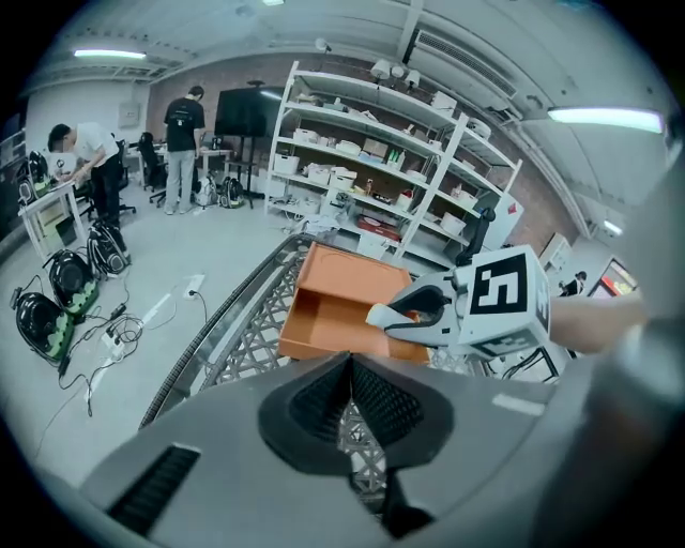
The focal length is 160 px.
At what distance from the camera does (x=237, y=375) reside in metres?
0.188

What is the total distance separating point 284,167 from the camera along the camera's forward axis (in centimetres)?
167.2

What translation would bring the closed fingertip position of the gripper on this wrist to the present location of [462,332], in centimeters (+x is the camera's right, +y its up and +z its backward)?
(10.1, -0.3, -1.6)

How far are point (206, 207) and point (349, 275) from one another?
8.649ft

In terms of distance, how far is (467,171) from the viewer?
1.469m

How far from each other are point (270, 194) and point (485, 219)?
311.2 cm

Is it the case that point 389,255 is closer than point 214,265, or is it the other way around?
point 214,265

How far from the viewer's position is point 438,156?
1.515 meters

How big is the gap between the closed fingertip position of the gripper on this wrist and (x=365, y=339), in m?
0.197

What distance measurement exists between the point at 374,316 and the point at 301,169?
102.70 inches

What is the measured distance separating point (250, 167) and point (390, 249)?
2.482m

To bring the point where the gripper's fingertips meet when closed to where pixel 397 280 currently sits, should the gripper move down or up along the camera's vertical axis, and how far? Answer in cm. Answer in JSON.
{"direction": "up", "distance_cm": 3.3}

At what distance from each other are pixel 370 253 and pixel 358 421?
184.2 centimetres

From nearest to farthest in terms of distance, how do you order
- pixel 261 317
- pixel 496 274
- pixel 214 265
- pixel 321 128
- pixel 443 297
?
pixel 496 274 → pixel 443 297 → pixel 261 317 → pixel 214 265 → pixel 321 128

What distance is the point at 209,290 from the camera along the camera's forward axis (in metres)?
0.984

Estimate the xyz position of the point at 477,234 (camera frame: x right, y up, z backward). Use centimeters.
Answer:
(154.3, 43.5, -155.6)

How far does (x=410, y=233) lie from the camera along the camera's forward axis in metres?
2.018

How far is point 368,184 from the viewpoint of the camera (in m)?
1.840

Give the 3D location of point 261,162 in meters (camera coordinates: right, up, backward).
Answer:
(-1.384, 1.819, -2.189)

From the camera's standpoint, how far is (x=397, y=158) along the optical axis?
1736 mm

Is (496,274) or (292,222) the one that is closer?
(496,274)

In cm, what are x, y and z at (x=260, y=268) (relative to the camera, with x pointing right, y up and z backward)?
(-20.0, 0.9, -35.5)

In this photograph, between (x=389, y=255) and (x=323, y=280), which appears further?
(x=389, y=255)

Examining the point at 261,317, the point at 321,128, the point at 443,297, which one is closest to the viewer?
the point at 443,297

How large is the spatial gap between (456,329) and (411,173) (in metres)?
2.176

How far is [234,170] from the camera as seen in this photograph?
7.228ft

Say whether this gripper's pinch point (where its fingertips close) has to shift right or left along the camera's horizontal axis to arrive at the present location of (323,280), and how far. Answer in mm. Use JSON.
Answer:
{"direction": "left", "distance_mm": 47}
